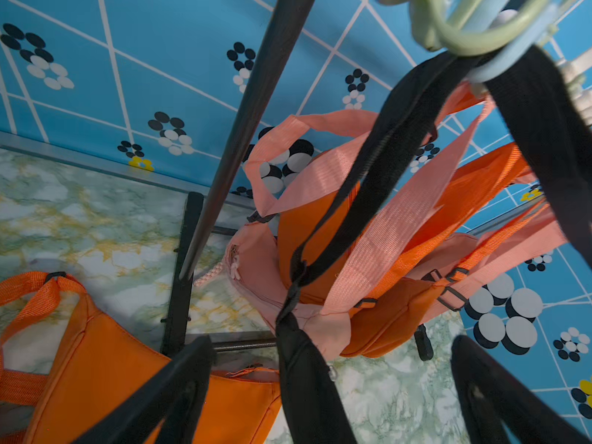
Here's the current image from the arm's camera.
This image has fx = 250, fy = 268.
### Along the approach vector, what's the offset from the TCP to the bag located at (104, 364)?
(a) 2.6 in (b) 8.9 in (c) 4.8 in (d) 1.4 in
(c) 4.8 in

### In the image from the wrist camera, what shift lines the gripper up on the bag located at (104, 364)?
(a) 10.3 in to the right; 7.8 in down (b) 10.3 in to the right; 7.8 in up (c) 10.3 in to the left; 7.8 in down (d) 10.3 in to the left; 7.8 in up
(c) 10.3 in to the left; 7.8 in down

